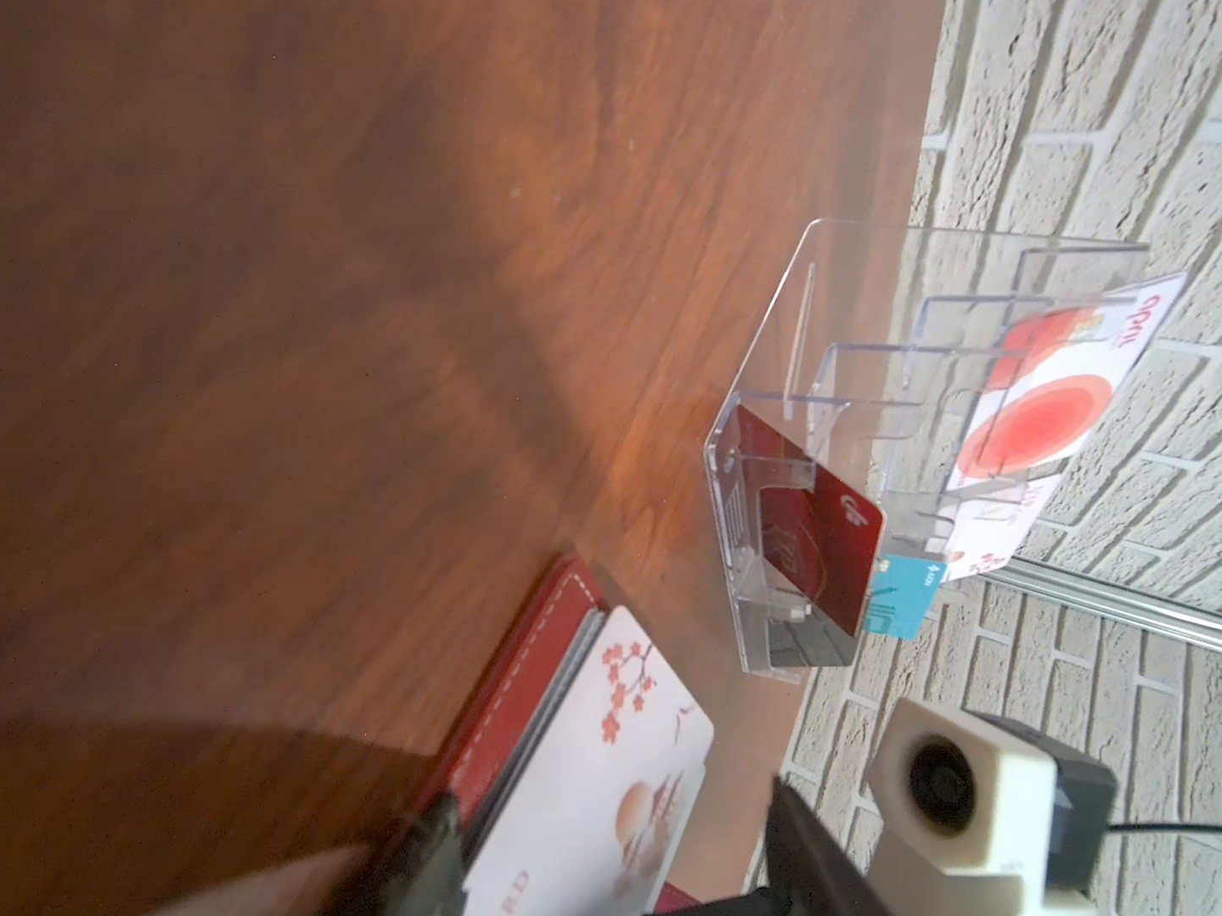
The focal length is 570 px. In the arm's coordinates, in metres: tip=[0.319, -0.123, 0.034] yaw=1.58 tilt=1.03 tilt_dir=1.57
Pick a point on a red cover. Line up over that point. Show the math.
Red cover: at (520, 663)
Going straight down, the gripper lands at: (529, 770)
Gap right in the image ~ 0.006 m
Gap up in the image ~ 0.016 m
Image right, in the arm's axes = (cos(yaw), sin(yaw)) = (cos(1.58), sin(1.58)) = (-0.009, 1.000)
Image up, in the arm's axes = (-sin(yaw), cos(yaw)) = (-1.000, -0.009)
Move = gap right * image right + gap up * image up = 0.006 * (-0.009, 1.000) + 0.016 * (-1.000, -0.009) = (-0.016, 0.006) m
Target = tip + move = (0.319, -0.123) + (-0.016, 0.006) = (0.303, -0.117) m
Distance to move = sqrt((-0.016)**2 + 0.006**2) = 0.017 m
Lined up to begin with (within 0.02 m)? 0.017 < 0.02, so yes
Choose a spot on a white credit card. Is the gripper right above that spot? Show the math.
White credit card: at (609, 751)
Going straight down, the gripper lands at: (529, 770)
Gap right in the image ~ 0.021 m
Gap up in the image ~ -0.014 m, after correcting for the viewing angle (in raw pixels, the point is above the landing spot)
Image right, in the arm's axes = (cos(yaw), sin(yaw)) = (cos(1.58), sin(1.58)) = (-0.009, 1.000)
Image up, in the arm's axes = (-sin(yaw), cos(yaw)) = (-1.000, -0.009)
Move = gap right * image right + gap up * image up = 0.021 * (-0.009, 1.000) + (-0.014) * (-1.000, -0.009) = (0.014, 0.021) m
Target = tip + move = (0.319, -0.123) + (0.014, 0.021) = (0.333, -0.102) m
Distance to move = sqrt(0.014**2 + 0.021**2) = 0.025 m
Lined up (within 0.02 m)? 0.025 >= 0.02, so no
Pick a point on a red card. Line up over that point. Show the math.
Red card: at (812, 542)
Going straight down, the gripper lands at: (529, 770)
Gap right in the image ~ 0.119 m
Gap up in the image ~ -0.013 m, after correcting for the viewing angle (in raw pixels, the point is above the landing spot)
Image right, in the arm's axes = (cos(yaw), sin(yaw)) = (cos(1.58), sin(1.58)) = (-0.009, 1.000)
Image up, in the arm's axes = (-sin(yaw), cos(yaw)) = (-1.000, -0.009)
Move = gap right * image right + gap up * image up = 0.119 * (-0.009, 1.000) + (-0.013) * (-1.000, -0.009) = (0.012, 0.119) m
Target = tip + move = (0.319, -0.123) + (0.012, 0.119) = (0.331, -0.004) m
Distance to move = sqrt(0.012**2 + 0.119**2) = 0.120 m
Lined up to begin with (within 0.02 m)? 0.120 >= 0.02, so no
